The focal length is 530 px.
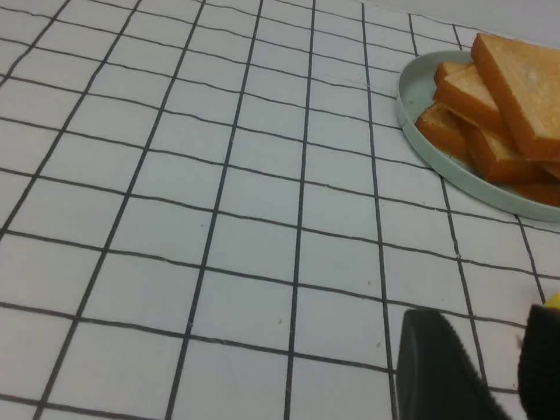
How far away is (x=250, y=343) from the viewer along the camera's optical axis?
237 millimetres

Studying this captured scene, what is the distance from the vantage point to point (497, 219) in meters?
0.334

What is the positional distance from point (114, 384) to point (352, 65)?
0.311 metres

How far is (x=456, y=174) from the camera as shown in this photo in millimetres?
337

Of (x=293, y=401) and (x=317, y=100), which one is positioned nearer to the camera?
(x=293, y=401)

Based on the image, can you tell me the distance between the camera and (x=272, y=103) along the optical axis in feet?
1.209

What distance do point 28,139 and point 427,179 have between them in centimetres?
24.4

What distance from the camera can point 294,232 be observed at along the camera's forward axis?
0.290m

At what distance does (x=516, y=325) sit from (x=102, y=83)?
0.286 m

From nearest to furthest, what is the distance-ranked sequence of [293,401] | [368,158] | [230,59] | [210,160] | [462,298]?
[293,401], [462,298], [210,160], [368,158], [230,59]

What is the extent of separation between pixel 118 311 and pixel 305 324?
8.6cm

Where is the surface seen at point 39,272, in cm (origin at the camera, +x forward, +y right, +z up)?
(24.0, -10.9, -2.8)

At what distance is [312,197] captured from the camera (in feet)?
1.025

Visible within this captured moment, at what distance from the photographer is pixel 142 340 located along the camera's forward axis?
0.228 metres

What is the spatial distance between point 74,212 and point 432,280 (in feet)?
0.630

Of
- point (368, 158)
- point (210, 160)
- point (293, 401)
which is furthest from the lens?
point (368, 158)

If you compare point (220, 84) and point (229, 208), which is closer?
point (229, 208)

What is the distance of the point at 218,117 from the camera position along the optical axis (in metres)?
0.345

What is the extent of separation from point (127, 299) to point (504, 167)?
0.775 feet

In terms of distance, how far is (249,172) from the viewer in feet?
1.033

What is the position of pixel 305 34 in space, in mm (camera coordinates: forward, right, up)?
(447, 21, 148)

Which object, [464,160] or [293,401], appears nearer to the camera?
[293,401]

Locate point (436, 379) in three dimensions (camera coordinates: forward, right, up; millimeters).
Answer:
(89, 26, -29)
